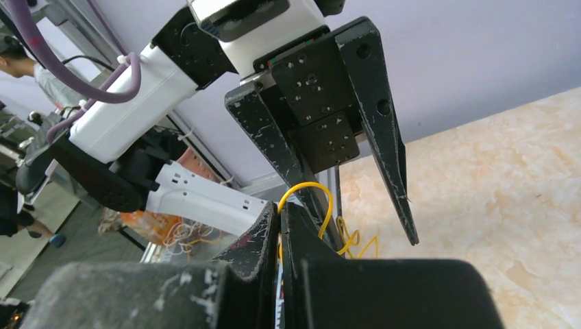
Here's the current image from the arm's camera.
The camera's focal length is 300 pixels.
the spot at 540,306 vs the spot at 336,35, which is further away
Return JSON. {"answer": "spot at 540,306"}
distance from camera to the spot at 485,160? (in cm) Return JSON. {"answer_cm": 53.2}
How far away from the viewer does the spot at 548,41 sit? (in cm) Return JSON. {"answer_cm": 53.8}
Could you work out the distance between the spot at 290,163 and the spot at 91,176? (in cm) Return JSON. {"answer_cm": 29.1}
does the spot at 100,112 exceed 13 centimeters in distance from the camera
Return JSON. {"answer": true}
